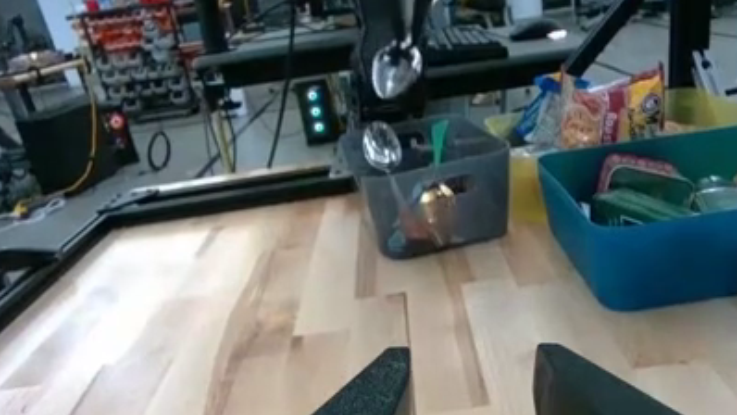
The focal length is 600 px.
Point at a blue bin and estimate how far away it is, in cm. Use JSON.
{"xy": [712, 256], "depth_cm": 39.3}
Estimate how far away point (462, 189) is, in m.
0.527
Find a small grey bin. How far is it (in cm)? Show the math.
Pixel: (419, 228)
Endpoints: (364, 196), (508, 172)
Size in the image = √((508 − 364)² + (196 − 172)²) = 146 px
Actual size ≈ 12.9 cm
Depth = focal length × actual size ÷ size in the image = 600 × 12.9 ÷ 146 = 53.0 cm
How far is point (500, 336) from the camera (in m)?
0.412
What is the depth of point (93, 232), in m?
0.713
